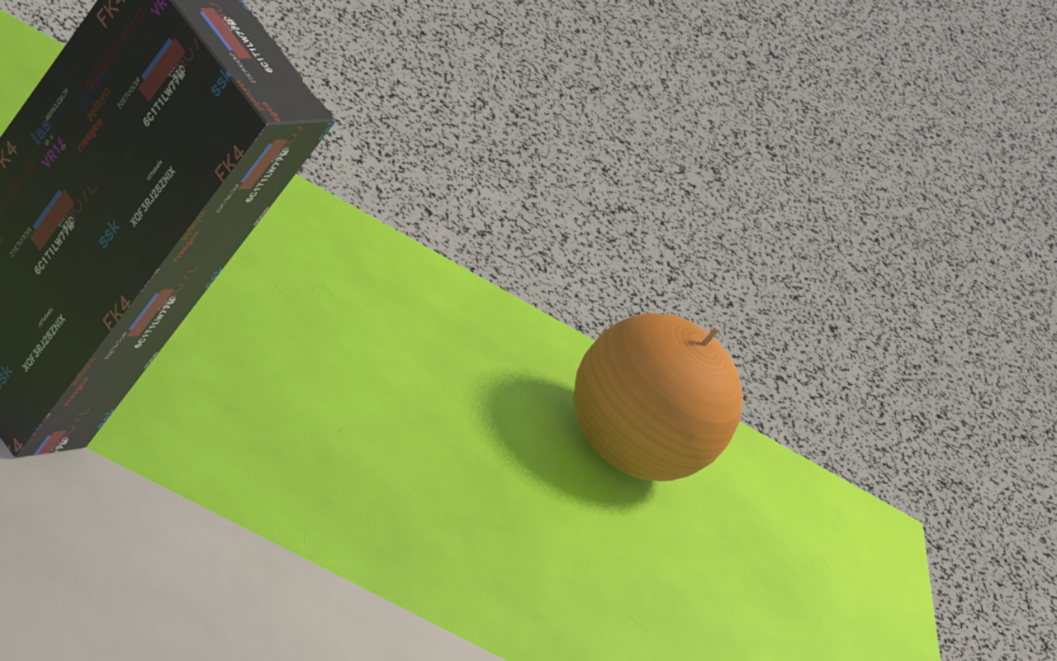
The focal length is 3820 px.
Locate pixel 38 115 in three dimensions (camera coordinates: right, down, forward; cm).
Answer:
(-17.7, -7.7, 137.5)

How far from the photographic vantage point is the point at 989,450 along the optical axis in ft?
11.53

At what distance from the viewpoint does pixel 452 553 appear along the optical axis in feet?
5.00

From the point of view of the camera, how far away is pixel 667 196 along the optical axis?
349.3cm

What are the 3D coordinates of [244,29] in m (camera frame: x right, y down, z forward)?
(-0.100, -0.106, 1.349)

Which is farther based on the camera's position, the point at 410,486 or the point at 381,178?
the point at 381,178

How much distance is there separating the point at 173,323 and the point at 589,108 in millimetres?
2154

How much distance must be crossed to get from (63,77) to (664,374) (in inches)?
13.54

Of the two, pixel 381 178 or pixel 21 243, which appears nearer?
pixel 21 243

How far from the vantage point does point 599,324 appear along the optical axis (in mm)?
3251

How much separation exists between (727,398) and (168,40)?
0.38 meters

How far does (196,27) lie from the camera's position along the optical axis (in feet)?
4.36

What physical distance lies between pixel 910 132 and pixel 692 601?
2.35 metres

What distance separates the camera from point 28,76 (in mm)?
1589

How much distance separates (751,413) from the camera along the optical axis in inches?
129.78

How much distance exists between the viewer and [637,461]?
161.6cm

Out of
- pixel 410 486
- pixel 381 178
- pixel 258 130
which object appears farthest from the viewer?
pixel 381 178

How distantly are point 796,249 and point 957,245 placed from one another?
0.910ft

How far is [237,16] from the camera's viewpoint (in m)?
1.35

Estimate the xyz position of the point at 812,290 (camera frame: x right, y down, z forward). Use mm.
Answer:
(263, -37, 3532)

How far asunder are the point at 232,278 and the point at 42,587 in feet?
0.82

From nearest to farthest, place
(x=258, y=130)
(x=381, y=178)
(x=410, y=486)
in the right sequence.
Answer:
(x=258, y=130)
(x=410, y=486)
(x=381, y=178)
